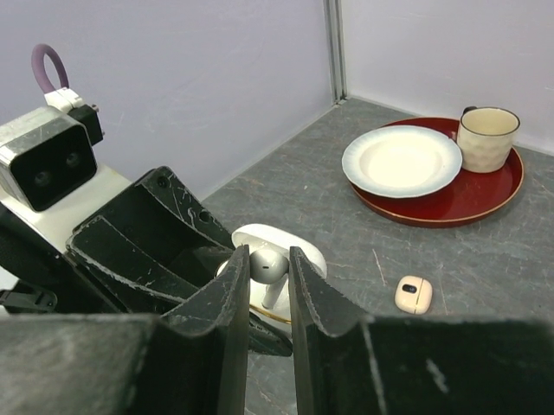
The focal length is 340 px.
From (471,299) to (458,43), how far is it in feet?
1.628

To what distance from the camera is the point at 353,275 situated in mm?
519

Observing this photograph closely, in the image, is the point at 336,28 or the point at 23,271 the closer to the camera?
the point at 23,271

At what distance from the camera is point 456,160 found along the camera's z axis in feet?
1.905

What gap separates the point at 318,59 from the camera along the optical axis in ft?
2.807

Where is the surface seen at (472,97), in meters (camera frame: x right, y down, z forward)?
(0.407, -0.230, 0.693)

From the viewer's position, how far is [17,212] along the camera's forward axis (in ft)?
0.583

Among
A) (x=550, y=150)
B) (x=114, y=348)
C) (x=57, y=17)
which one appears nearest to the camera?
(x=114, y=348)

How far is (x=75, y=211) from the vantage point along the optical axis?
7.40 inches

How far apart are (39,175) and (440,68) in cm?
76.7

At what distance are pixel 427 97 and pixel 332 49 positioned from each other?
26.8cm

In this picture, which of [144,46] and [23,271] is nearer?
[23,271]

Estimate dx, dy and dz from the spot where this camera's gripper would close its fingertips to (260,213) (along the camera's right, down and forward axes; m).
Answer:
(-0.026, -0.009, 0.508)

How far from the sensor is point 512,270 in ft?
1.547

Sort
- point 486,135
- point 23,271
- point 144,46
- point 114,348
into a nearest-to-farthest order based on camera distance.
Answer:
point 114,348 → point 23,271 → point 486,135 → point 144,46

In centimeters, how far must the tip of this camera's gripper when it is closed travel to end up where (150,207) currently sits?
9.3

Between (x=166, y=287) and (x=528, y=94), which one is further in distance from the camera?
(x=528, y=94)

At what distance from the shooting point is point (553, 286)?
44.4 centimetres

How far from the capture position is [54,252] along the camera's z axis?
23.2cm

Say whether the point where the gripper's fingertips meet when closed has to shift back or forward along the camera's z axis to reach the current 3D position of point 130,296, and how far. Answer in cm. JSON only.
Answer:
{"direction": "forward", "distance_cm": 3.2}

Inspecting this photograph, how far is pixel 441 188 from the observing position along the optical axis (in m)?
0.545

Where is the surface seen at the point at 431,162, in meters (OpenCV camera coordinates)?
(0.286, -0.083, 0.616)

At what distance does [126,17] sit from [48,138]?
19.60 inches

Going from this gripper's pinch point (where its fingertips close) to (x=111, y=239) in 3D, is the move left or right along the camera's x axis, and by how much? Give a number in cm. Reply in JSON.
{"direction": "left", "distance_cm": 8.3}

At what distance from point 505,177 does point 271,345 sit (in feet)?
1.939

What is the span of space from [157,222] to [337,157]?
0.576 meters

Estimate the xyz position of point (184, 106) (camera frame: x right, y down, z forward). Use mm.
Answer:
(-183, -205, 681)
